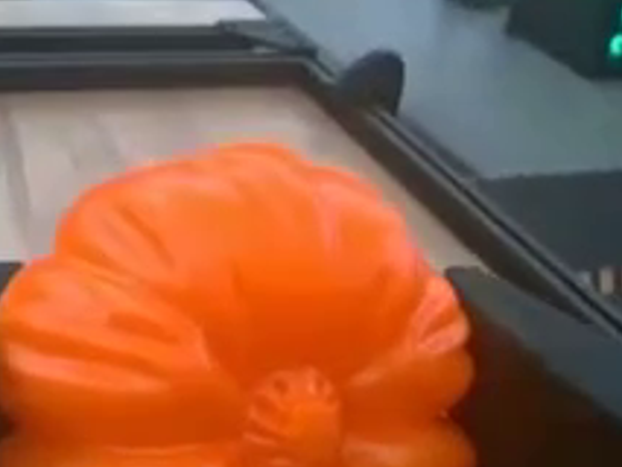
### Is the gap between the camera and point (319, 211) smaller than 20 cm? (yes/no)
Yes

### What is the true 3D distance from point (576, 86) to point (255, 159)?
Around 3339 mm

